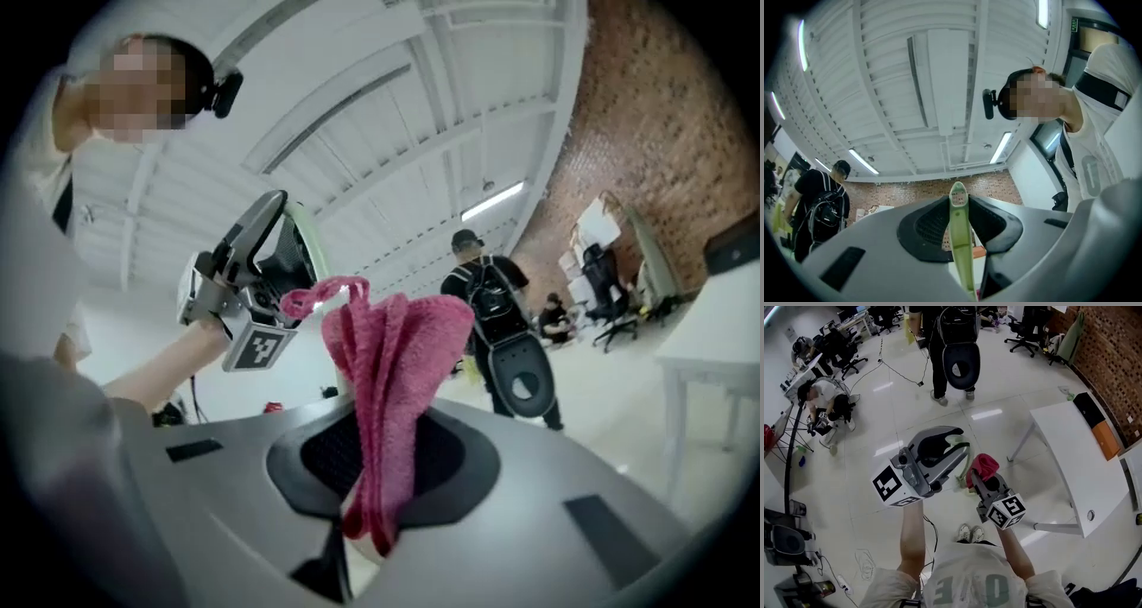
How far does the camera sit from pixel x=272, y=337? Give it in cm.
About 15 cm.

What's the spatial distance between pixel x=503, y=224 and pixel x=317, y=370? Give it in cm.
About 576 cm.

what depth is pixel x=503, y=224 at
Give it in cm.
About 386 cm.

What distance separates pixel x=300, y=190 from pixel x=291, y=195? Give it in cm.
About 12 cm.

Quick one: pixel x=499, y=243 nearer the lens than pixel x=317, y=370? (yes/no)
No.

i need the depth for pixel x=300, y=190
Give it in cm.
About 163 cm.

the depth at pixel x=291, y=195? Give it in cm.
About 163 cm.

